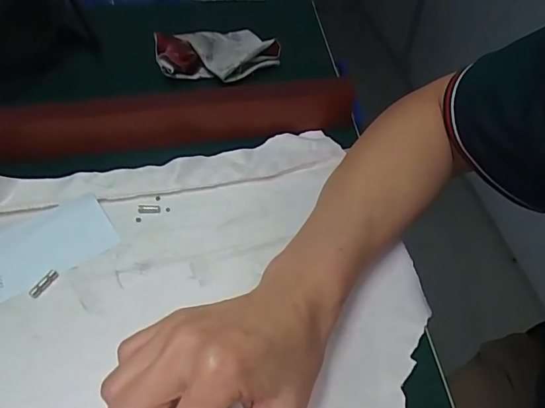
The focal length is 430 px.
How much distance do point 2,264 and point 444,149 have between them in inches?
12.01

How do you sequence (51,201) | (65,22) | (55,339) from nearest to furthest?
1. (55,339)
2. (51,201)
3. (65,22)

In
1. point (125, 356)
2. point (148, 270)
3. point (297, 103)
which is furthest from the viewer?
point (297, 103)

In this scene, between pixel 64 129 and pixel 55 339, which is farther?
pixel 64 129

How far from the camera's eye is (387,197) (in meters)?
0.272

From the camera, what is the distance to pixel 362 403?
23.2 centimetres

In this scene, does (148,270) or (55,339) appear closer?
(55,339)

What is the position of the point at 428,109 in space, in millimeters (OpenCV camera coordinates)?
(115, -70, 319)

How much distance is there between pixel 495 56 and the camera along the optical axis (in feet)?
0.946

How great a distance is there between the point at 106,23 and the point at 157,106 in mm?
179

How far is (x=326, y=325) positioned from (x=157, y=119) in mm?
228

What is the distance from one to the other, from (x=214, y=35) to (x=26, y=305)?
34.3cm

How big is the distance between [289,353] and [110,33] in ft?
1.352

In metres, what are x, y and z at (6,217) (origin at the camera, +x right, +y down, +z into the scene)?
(-0.193, 0.010, 0.313)

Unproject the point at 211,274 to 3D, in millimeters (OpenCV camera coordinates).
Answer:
(-41, 47, 288)

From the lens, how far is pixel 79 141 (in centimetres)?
35.8

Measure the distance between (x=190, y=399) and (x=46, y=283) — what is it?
0.495ft

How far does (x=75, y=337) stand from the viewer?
0.847ft

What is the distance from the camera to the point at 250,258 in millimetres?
296

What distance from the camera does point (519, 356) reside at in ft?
1.386

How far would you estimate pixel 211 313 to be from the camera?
8.26 inches

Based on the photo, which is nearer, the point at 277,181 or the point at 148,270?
the point at 148,270

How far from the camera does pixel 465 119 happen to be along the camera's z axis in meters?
0.286
